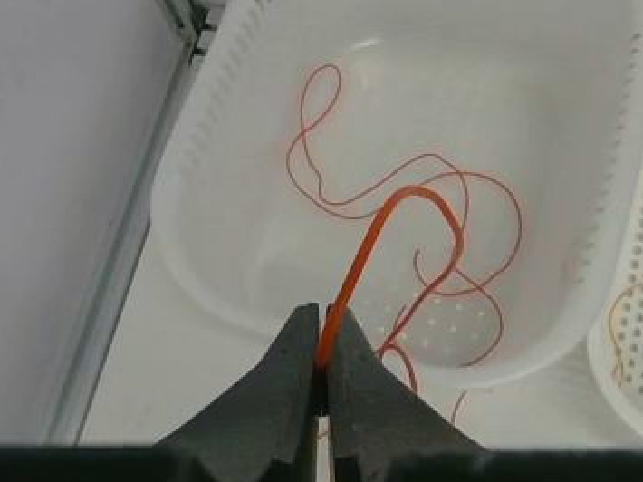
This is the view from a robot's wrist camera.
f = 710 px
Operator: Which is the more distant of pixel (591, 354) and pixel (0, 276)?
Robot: pixel (0, 276)
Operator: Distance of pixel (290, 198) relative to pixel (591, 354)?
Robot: approximately 27.7 cm
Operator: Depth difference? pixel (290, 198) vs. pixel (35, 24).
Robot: approximately 9.9 cm
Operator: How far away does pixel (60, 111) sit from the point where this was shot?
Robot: approximately 56.0 cm
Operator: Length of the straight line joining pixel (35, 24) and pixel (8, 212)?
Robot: approximately 13.8 cm
